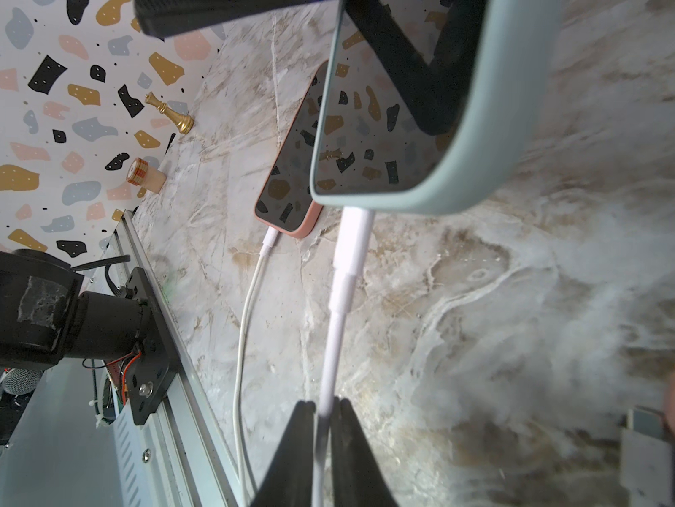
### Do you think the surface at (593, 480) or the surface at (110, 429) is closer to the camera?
the surface at (593, 480)

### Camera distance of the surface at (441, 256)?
0.152 meters

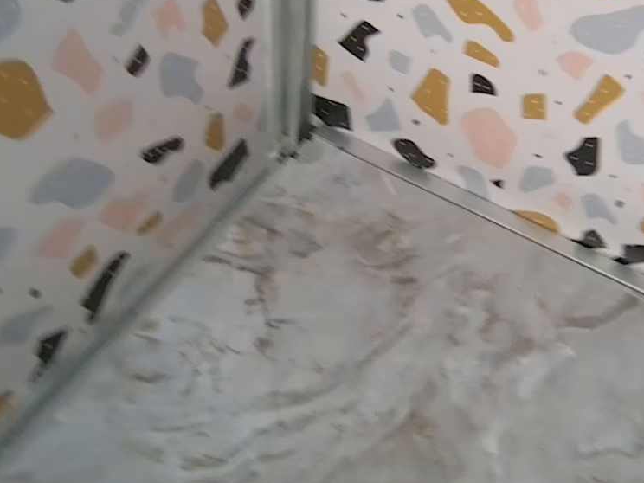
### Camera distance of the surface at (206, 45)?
0.466 meters

